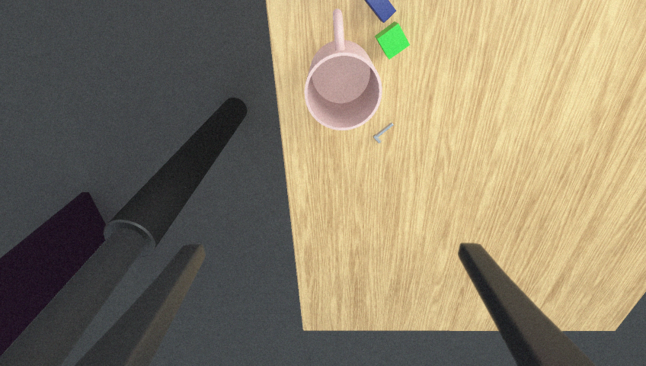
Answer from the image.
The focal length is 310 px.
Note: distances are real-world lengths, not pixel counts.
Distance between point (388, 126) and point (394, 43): 11.4 cm
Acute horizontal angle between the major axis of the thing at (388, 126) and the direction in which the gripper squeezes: 42°
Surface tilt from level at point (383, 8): 0°
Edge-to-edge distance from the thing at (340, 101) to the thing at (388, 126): 5.7 cm
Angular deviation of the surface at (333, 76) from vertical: 90°
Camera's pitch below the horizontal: 58°
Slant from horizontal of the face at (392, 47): 0°
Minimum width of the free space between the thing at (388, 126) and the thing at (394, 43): 9.1 cm
